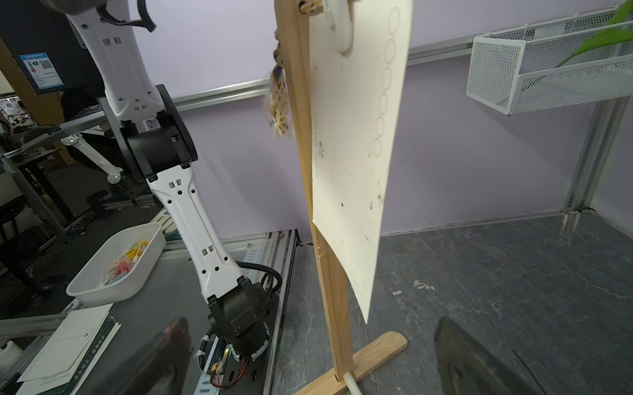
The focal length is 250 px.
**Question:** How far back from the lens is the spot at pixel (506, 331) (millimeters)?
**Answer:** 411 mm

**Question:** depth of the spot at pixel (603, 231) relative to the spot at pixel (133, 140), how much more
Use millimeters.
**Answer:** 222 mm

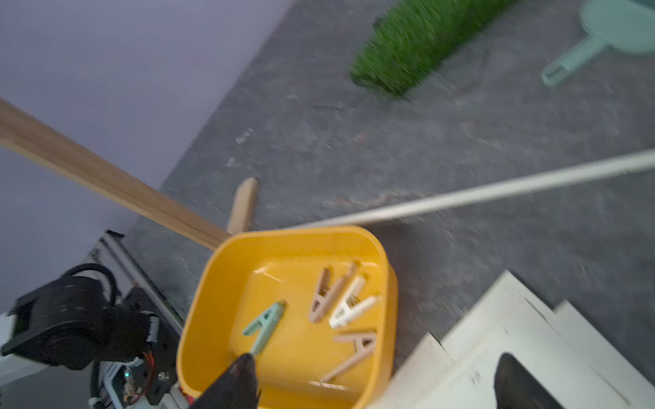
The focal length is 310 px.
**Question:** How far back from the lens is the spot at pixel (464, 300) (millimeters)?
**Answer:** 289 mm

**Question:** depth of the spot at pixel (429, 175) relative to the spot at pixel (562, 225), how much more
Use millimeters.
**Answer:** 101 mm

